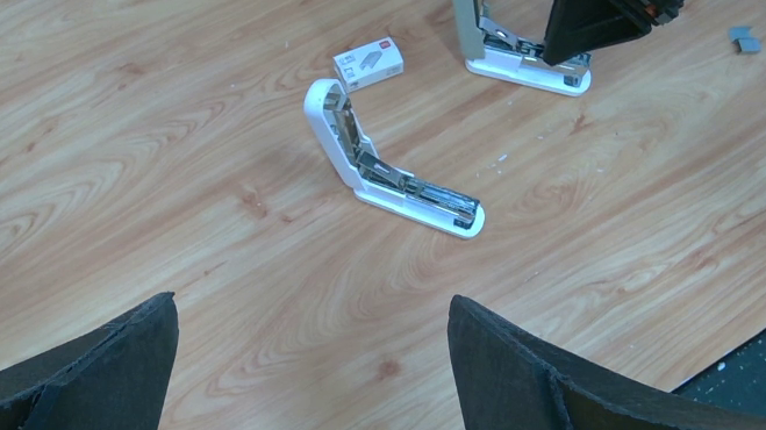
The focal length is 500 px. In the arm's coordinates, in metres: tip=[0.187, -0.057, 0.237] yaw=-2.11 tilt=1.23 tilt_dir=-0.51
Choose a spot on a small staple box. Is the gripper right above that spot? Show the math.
Small staple box: pixel (366, 64)
Where the gripper would land: (337, 375)
Error right in the image ≈ 0.027 m
Error up in the image ≈ 0.259 m
Image right, in the arm's axes = (cos(yaw), sin(yaw)) = (cos(-2.11), sin(-2.11)) = (-0.513, -0.858)
Image up, in the arm's axes = (-sin(yaw), cos(yaw)) = (0.858, -0.513)
Move = error right × image right + error up × image up = 0.027 × (-0.513, -0.858) + 0.259 × (0.858, -0.513) = (0.208, -0.156) m
Target = tip + move = (0.187, -0.057) + (0.208, -0.156) = (0.395, -0.213) m
Distance to move = √(0.208² + (-0.156)²) = 0.260 m
Lined up (within 0.02 m)? 0.260 ≥ 0.02, so no
